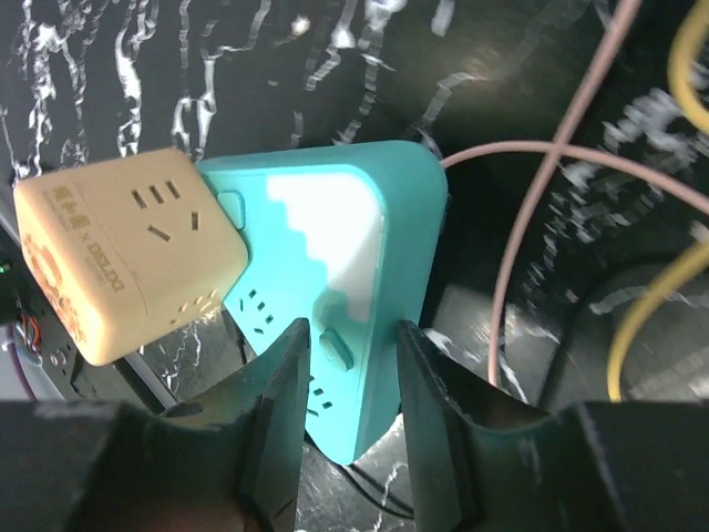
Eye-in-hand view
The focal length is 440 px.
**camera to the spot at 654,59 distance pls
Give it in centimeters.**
11.6 cm, roughly.

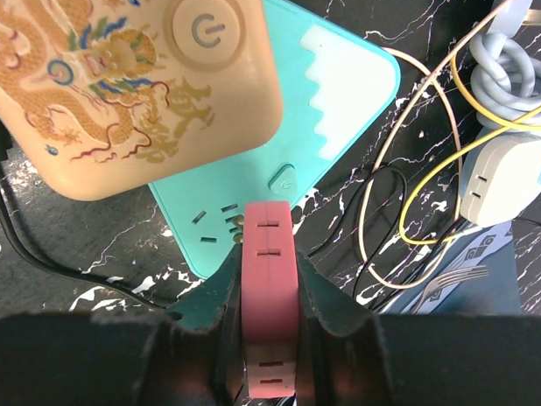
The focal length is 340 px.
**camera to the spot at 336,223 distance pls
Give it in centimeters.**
24.4 cm, roughly.

